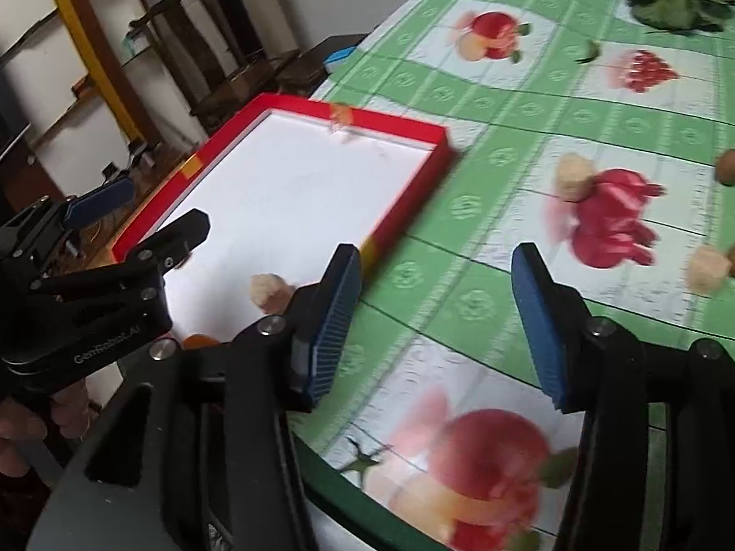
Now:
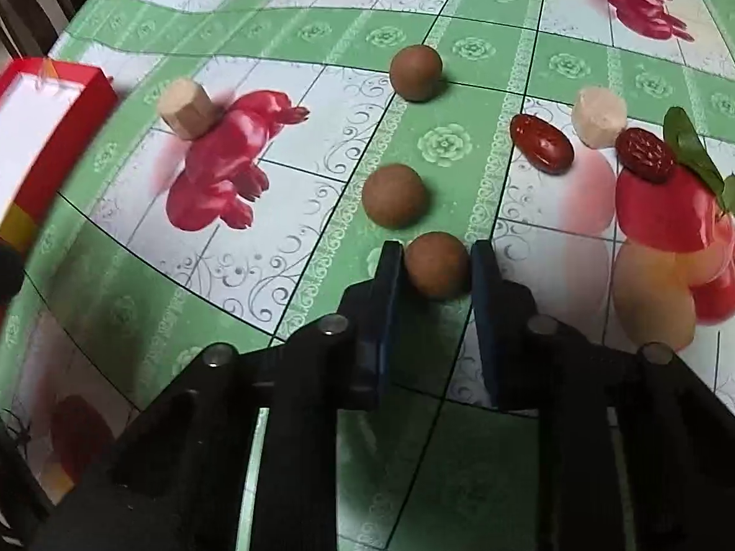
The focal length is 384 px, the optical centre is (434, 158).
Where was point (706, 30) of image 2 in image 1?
out of view
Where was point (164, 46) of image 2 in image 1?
[480, 115]
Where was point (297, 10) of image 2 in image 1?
[609, 104]
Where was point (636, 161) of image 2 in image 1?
out of view
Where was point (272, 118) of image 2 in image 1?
[639, 191]
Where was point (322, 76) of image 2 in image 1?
[661, 163]
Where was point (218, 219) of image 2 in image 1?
[627, 259]
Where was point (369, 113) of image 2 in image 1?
[703, 191]
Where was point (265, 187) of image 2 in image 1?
[655, 238]
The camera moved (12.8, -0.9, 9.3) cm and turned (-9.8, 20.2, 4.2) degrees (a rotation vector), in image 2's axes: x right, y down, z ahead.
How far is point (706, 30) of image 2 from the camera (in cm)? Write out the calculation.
In image 1: out of view, so can't triangulate
Estimated depth: about 21.0 cm
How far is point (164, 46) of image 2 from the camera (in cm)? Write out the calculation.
In image 1: (480, 115)
Lens distortion: too large to triangulate
Estimated depth: about 23.6 cm
